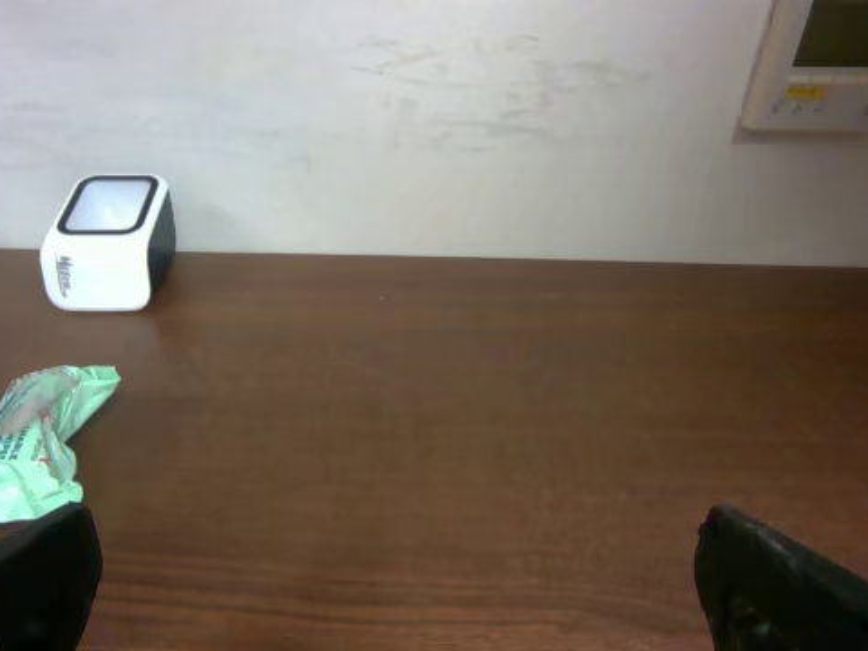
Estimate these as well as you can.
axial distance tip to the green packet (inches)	6
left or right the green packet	left
